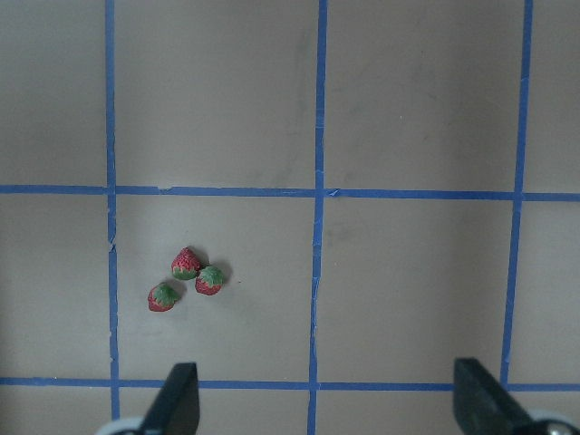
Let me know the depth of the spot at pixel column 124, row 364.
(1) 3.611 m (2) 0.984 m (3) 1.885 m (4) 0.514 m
4
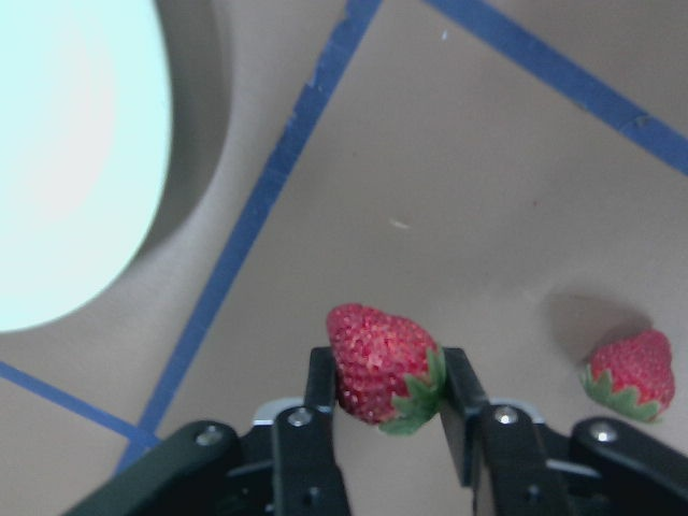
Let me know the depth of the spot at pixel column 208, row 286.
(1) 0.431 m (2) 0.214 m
2
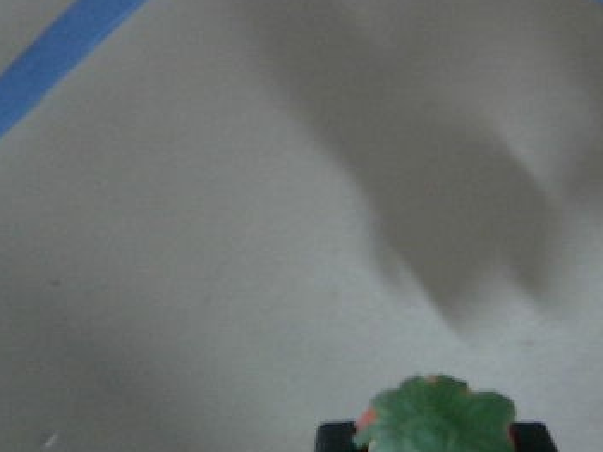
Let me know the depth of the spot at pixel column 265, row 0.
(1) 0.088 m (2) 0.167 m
2
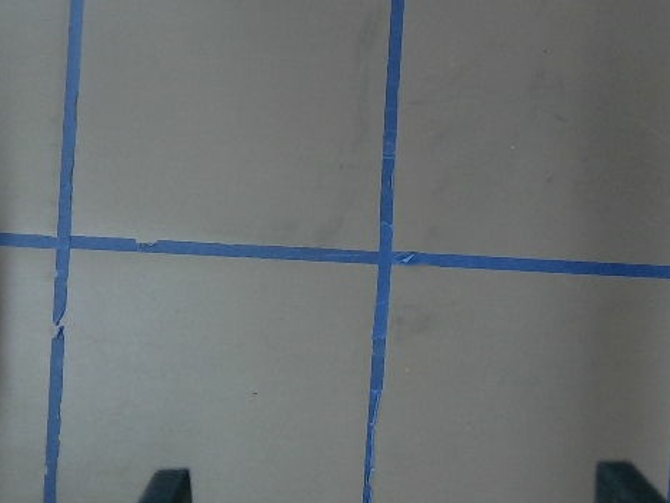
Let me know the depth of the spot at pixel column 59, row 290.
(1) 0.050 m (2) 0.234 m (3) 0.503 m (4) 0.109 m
3
